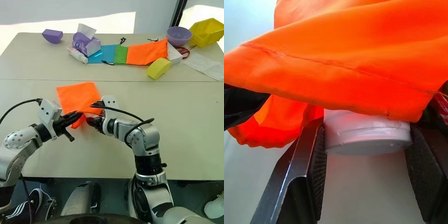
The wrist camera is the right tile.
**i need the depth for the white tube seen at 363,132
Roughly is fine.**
Approximately 65 mm.

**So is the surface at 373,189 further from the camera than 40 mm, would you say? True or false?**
true

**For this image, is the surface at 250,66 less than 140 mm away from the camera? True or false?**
true

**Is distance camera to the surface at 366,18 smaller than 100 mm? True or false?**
true

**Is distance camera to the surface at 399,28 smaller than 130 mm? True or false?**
true

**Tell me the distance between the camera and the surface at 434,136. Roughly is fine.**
Around 62 mm.

